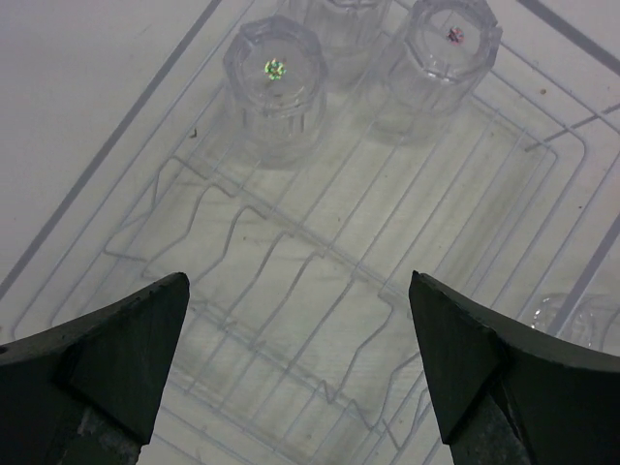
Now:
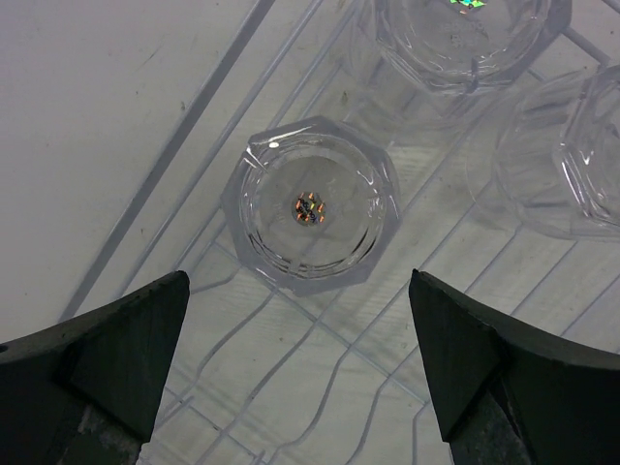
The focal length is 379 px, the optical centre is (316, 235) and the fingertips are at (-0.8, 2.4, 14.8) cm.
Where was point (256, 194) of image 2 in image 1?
[247, 60]
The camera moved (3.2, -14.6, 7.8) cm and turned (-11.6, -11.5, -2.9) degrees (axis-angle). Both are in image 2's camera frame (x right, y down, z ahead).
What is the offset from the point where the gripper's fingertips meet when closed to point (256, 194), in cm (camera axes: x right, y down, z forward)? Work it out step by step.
Match in image 1: (247, 60)
Lens distortion: small
Corrected for the turn = (247, 60) rotated by (11.6, 11.5, 2.9) degrees = (332, -42)
Disparity in y = -42 - 194 = -236 px
Pixels from centre = -42 - 235 = -277 px
Depth = (focal length * move down - pixels from centre * move ahead) / disparity = (379 * (-14.6) - (-277) * 7.8) / (-236) = (-5533.4 - (-2160.6)) / (-236) = -3372.8 / (-236) = 14.3 cm
Right of the camera = (x - centre x) * depth / focal length = (256 - 316) * 14.3 / 379 = -2.3 cm
Down from the camera = (y - centre y) * depth / focal length = (194 - 235) * 14.3 / 379 = -1.5 cm
Offset = (right, down, depth) - fingertips = (-2.3, -1.5, 14.3) - (-0.8, 2.4, 14.8) = (-1.5, -3.9, -0.5) cm
Would the fingertips close on that exact spot? no
